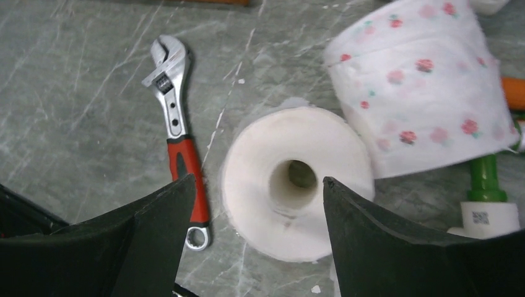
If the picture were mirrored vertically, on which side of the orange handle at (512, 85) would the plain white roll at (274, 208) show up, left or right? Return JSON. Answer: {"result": "left"}
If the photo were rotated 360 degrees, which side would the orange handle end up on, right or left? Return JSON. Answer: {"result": "right"}
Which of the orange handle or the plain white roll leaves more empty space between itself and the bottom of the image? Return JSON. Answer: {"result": "the orange handle"}
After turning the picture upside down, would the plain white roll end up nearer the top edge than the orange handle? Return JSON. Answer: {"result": "yes"}
